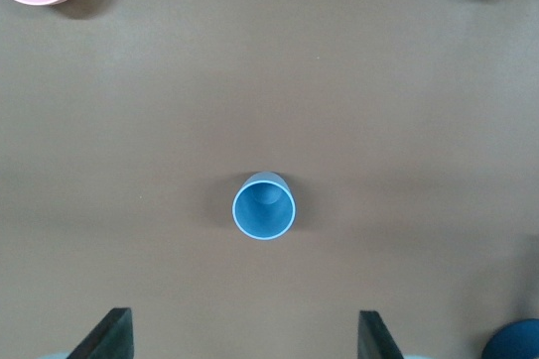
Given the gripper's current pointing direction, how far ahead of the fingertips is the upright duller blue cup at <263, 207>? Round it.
41cm

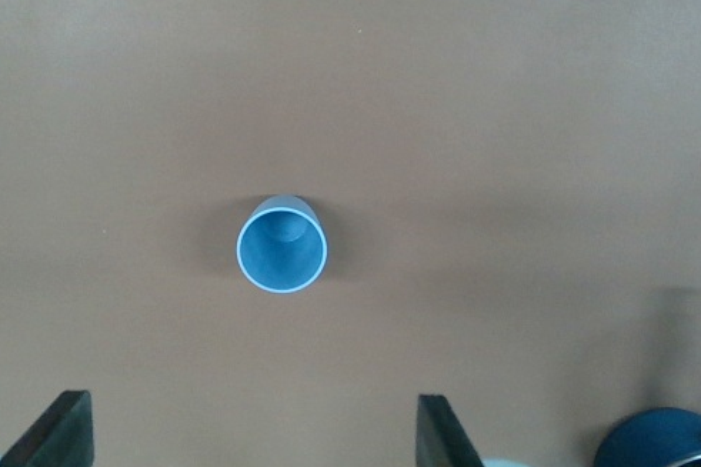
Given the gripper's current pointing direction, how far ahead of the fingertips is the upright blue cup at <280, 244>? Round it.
41cm

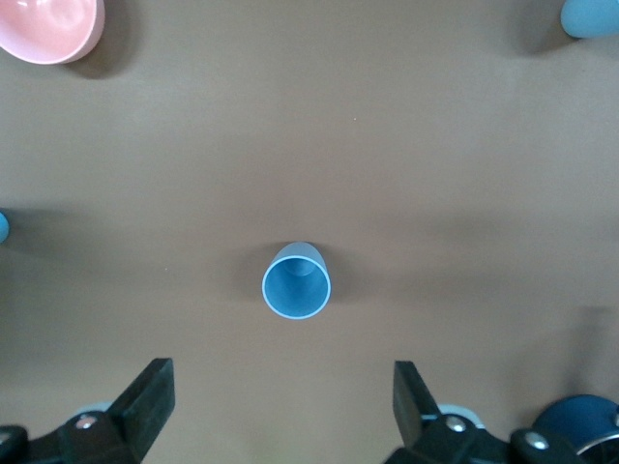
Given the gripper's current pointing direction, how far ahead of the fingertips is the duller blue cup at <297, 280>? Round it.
35cm

